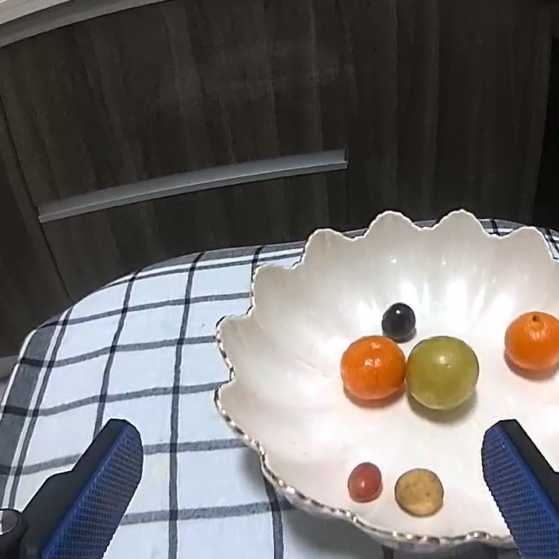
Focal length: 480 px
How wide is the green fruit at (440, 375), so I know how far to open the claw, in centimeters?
4.5 cm
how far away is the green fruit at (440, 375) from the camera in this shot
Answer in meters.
0.276 m
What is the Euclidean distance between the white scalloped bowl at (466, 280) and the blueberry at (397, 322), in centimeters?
7.6 cm
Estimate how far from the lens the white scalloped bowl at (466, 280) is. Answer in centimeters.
37.8 cm
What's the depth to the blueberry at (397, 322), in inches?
13.8 in
